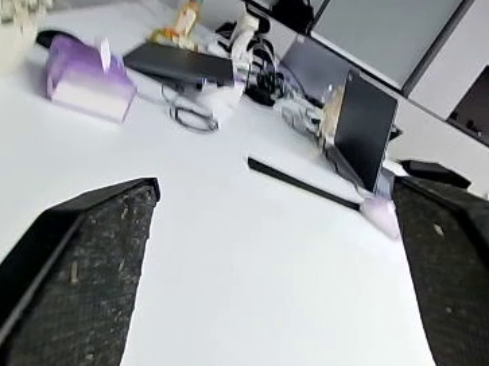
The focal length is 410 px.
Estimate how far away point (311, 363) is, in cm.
36.4
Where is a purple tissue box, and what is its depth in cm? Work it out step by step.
Pixel: (81, 86)
Opposite edges: (77, 109), (99, 52)
Apparent size = √((99 − 77)² + (109 − 52)²) = 61 px
Real size ≈ 8.6 cm
Distance = focal length × real size / apparent size = 410 × 8.6 / 61 = 57.8 cm
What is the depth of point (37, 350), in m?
0.054
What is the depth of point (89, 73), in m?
0.529
